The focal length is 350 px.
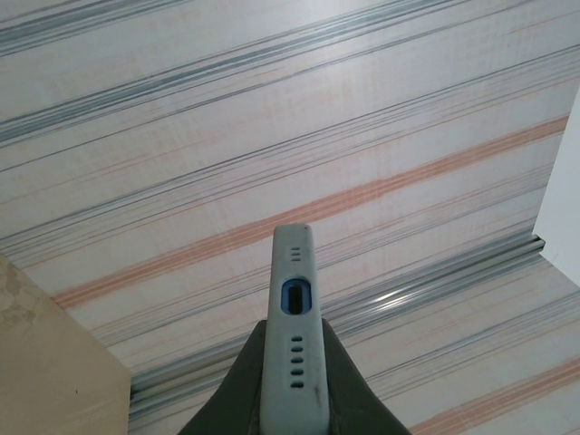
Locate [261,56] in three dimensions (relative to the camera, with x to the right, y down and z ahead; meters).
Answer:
(-0.030, -0.192, 0.426)

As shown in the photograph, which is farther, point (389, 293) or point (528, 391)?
point (389, 293)

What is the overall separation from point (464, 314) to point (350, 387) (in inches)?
30.81

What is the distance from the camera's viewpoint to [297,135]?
50.3cm

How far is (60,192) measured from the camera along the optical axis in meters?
0.46

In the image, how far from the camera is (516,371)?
25.12 inches

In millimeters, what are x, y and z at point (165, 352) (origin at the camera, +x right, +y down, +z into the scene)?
(-243, 277, 707)

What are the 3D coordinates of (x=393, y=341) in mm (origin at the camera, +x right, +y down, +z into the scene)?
(221, 259, 724)

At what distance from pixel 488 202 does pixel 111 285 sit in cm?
72.0

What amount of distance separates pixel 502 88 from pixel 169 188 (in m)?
0.54

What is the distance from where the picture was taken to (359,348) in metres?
0.73

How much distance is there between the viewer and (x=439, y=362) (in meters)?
0.68

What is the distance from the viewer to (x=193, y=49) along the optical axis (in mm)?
401

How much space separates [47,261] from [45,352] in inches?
5.03

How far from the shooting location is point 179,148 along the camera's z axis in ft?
1.53

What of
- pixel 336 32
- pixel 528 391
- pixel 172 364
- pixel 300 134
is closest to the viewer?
pixel 336 32

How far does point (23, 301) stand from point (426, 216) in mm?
675

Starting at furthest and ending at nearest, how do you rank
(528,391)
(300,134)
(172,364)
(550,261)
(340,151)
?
(550,261) → (172,364) → (528,391) → (340,151) → (300,134)

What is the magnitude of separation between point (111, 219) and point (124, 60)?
0.726ft

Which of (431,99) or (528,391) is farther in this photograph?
(528,391)

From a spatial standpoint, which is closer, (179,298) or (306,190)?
(306,190)

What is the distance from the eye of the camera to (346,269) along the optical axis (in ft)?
2.32

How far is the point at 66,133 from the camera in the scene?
416 mm
